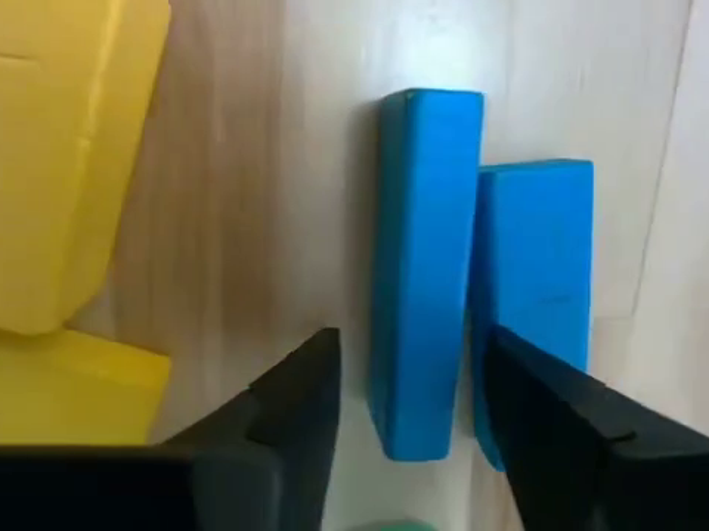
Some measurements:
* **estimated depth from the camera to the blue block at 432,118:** 86 millimeters
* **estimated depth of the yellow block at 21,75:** 67 millimeters
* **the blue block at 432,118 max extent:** 76 millimeters
